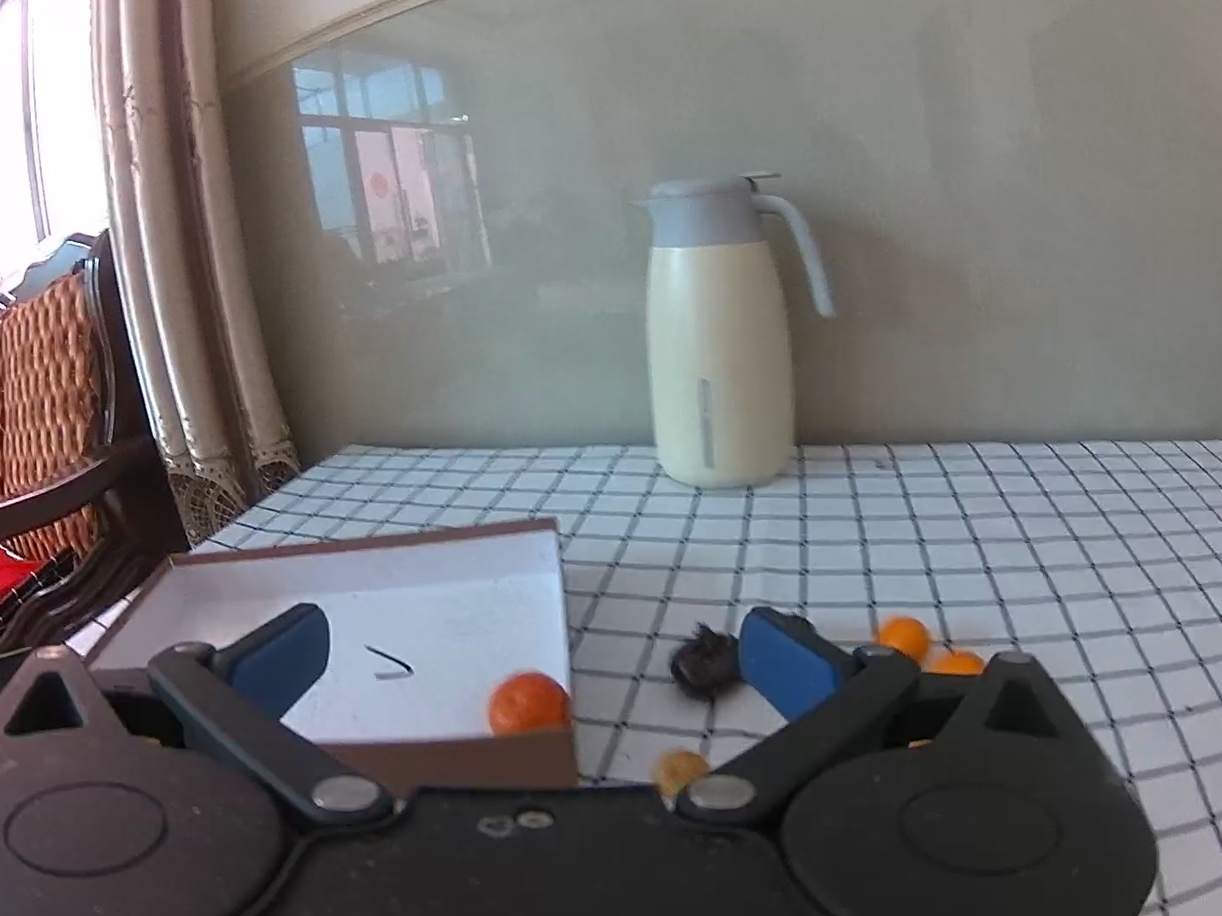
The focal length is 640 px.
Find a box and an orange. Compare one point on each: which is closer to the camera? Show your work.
Box: at (434, 618), depth ≈ 42.6 cm
Orange: at (525, 703), depth ≈ 29.3 cm
Depths: 29.3 < 42.6
Closer: orange
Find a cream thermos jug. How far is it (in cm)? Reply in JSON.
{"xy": [715, 298], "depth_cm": 49.1}
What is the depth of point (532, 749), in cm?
26.6
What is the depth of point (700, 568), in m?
0.444
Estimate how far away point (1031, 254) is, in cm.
46.1
